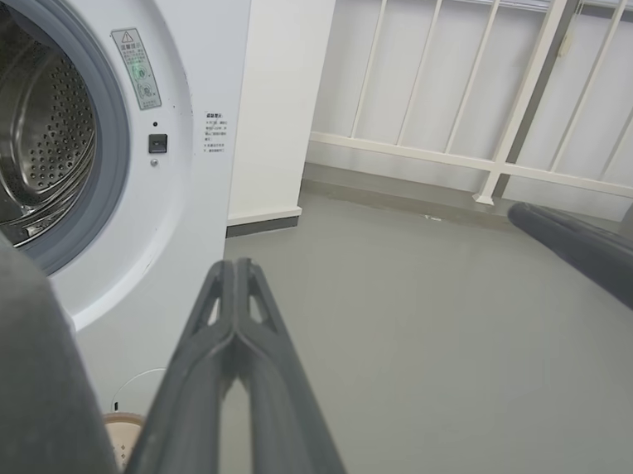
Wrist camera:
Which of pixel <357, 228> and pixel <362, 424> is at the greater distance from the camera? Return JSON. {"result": "pixel <357, 228>"}
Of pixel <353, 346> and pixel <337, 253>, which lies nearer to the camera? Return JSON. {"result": "pixel <353, 346>"}
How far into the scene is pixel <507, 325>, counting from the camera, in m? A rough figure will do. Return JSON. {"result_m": 1.14}
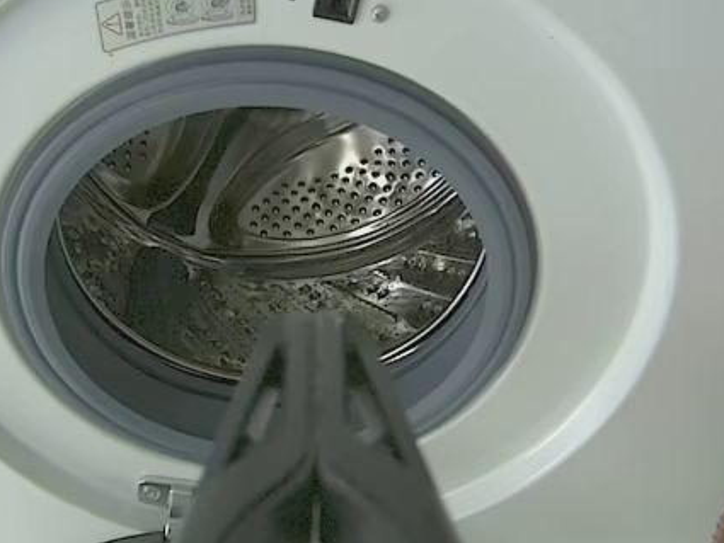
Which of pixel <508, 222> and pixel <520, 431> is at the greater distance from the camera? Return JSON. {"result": "pixel <520, 431>"}
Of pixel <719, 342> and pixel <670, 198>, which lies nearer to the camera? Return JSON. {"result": "pixel <670, 198>"}
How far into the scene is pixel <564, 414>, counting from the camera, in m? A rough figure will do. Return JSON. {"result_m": 0.63}
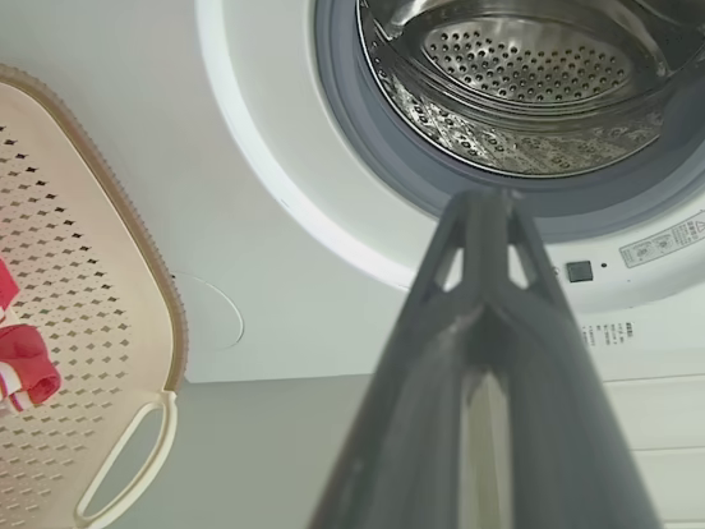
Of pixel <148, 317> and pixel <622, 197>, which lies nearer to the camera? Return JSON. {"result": "pixel <622, 197>"}
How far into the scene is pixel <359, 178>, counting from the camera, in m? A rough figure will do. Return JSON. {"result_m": 0.56}
